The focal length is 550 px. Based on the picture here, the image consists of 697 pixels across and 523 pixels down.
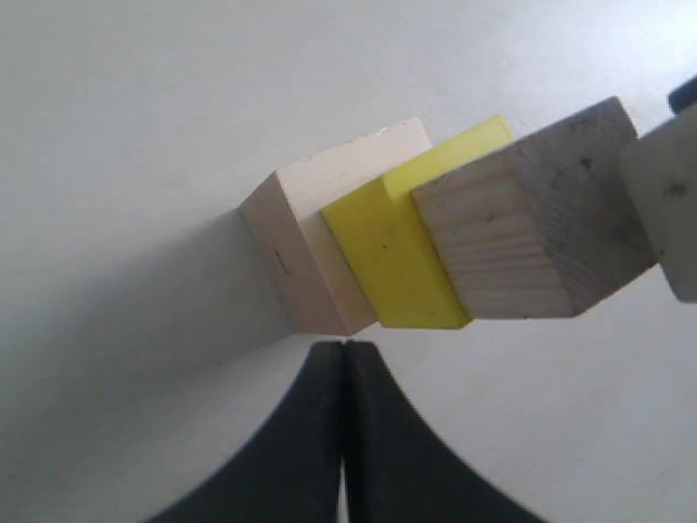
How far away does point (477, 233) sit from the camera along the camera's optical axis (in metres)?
0.163

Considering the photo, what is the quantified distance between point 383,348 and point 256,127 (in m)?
0.150

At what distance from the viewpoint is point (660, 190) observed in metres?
0.124

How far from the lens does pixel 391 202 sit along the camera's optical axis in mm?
185

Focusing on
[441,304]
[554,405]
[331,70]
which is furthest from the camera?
[554,405]

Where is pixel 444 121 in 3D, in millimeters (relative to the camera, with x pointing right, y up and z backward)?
(64, 94, -366)

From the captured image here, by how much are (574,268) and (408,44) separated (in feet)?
0.863

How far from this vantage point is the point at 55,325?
26.7cm

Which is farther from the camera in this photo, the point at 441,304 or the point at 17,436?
the point at 17,436

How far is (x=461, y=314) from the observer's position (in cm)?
18.9

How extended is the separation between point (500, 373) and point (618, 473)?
0.114 metres

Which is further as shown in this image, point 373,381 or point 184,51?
point 184,51

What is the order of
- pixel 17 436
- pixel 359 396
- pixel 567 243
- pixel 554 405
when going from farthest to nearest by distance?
pixel 554 405 → pixel 17 436 → pixel 567 243 → pixel 359 396

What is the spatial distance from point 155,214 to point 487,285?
18.9 cm

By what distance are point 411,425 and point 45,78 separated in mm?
277

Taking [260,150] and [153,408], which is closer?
[153,408]

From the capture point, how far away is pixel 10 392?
25.7 centimetres

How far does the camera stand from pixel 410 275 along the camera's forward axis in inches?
7.79

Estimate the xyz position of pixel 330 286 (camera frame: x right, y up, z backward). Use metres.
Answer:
(-0.008, -0.011, -0.236)

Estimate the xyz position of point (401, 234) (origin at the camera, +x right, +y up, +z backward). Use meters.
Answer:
(0.018, 0.009, -0.190)

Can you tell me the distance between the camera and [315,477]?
7.0 centimetres

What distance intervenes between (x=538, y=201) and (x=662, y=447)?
348mm

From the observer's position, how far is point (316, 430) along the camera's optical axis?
0.082 m
